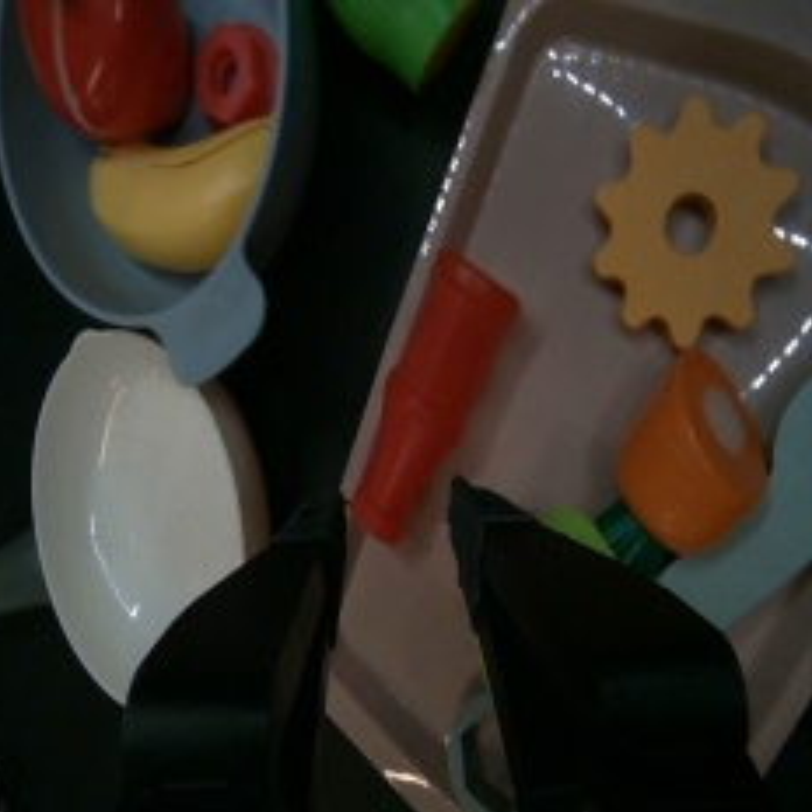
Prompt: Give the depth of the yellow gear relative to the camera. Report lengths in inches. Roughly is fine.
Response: 7 in

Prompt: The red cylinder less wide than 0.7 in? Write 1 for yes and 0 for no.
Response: 0

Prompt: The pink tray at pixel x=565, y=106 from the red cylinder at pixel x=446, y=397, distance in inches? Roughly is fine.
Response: 4 in

